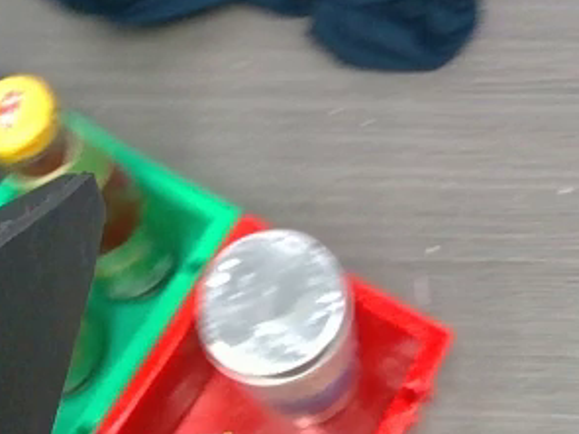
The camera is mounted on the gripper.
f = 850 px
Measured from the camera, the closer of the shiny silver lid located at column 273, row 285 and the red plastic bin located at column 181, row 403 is the shiny silver lid.
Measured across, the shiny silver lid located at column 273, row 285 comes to 5.9 cm.
